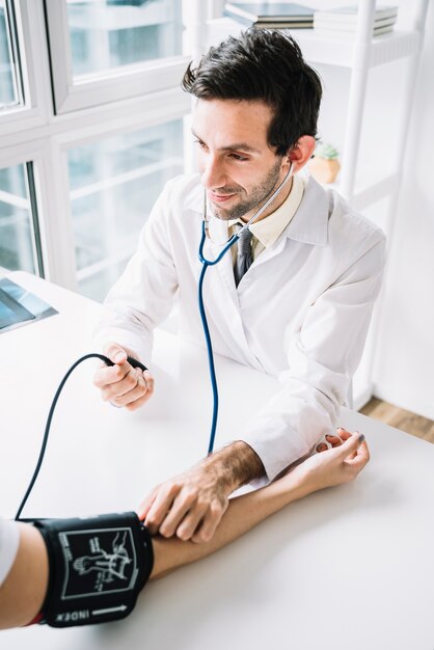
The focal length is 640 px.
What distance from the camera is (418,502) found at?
98 centimetres

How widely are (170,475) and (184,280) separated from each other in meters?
0.57

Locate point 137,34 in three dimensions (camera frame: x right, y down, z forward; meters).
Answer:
(-0.25, -0.90, 2.00)

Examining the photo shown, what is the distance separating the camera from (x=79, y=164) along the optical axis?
82.0 inches

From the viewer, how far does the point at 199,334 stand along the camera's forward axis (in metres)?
1.50

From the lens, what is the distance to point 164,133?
2.30 metres

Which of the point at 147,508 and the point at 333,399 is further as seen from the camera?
the point at 333,399

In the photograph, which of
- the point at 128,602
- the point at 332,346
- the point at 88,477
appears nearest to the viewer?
the point at 128,602

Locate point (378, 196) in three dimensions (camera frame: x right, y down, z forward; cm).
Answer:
(51, -41, 203)

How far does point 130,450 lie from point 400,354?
5.13 feet

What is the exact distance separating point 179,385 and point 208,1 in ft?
4.70

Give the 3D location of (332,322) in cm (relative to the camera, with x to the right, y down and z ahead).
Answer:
(22, 0, 120)

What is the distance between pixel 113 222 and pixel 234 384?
1.36m

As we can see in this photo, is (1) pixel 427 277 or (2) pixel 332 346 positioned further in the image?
(1) pixel 427 277

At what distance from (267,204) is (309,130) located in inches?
7.8

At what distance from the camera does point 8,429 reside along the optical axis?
3.68 feet

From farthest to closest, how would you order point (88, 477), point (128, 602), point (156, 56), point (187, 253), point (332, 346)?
1. point (156, 56)
2. point (187, 253)
3. point (332, 346)
4. point (88, 477)
5. point (128, 602)

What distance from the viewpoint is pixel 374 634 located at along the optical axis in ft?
2.55

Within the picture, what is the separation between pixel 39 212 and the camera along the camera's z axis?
1810 millimetres

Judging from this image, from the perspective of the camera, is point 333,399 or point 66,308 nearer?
point 333,399

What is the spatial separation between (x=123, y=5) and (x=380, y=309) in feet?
4.33

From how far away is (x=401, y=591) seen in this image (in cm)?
83

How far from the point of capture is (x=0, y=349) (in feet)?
4.46
